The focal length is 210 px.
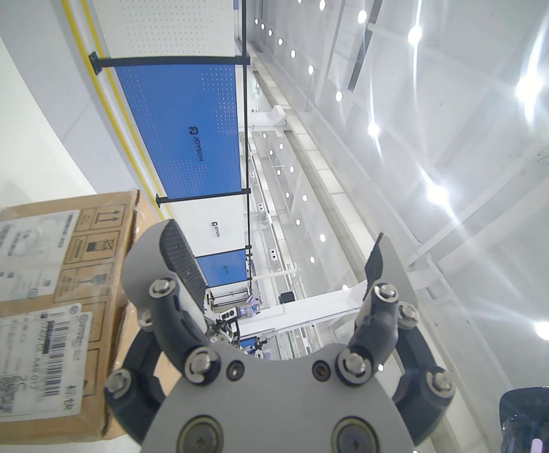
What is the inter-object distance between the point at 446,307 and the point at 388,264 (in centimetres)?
559.7

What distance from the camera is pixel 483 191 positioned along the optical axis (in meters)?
3.386

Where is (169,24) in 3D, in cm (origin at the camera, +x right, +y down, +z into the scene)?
(-80.0, -146.4, 136.3)

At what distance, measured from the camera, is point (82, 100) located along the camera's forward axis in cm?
124.4

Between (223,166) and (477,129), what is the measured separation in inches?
168.29

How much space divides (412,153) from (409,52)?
2.046 meters

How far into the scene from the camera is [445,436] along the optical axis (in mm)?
3589

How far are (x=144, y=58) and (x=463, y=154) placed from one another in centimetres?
489.1

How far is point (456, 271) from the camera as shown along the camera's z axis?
396.2 centimetres

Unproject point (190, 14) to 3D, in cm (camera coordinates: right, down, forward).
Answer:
(-63.7, -151.7, 134.6)

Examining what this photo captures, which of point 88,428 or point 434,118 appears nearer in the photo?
point 88,428

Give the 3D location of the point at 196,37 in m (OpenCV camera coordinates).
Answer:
(-0.634, -1.436, 1.463)

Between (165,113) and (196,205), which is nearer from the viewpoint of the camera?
(165,113)

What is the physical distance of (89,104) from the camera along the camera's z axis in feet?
4.339

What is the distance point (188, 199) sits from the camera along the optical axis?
8.751ft

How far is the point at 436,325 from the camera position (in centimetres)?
437.7

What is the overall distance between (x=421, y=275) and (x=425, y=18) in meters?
5.230

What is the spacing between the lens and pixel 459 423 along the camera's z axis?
11.436ft

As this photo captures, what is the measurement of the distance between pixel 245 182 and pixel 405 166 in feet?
12.692

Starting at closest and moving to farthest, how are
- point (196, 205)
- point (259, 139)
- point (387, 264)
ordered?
point (387, 264) → point (196, 205) → point (259, 139)

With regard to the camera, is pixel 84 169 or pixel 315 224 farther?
pixel 315 224

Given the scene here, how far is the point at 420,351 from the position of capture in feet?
0.232

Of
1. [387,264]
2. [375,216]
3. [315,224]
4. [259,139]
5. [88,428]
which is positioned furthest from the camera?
[259,139]
